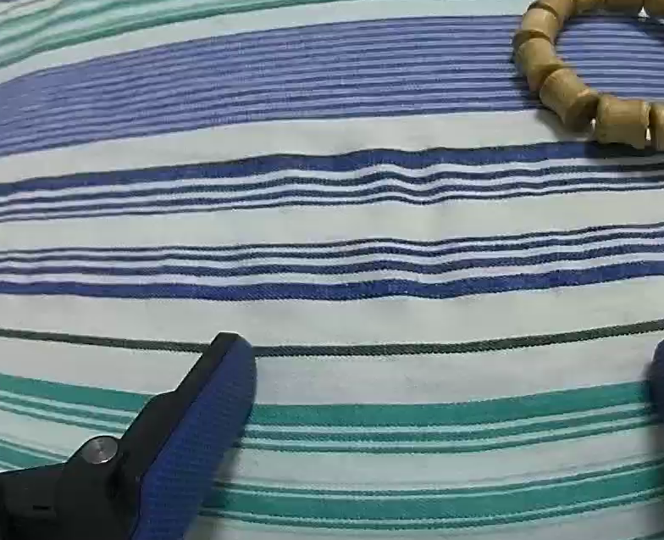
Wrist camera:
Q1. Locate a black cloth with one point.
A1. I can't see the black cloth here.

